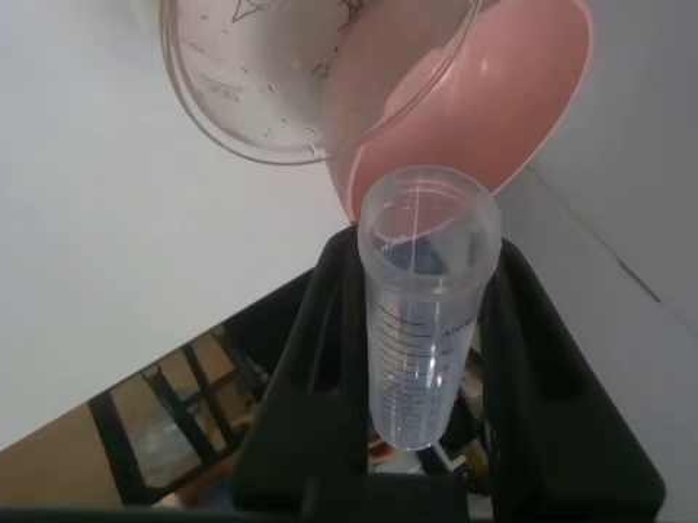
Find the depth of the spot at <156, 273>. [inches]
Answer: 11.9
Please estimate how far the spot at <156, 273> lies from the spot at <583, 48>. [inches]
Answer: 10.8
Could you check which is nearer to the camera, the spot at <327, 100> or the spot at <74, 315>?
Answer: spot at <327, 100>
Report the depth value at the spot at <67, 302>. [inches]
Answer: 11.1
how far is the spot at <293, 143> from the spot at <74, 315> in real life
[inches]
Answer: 6.6
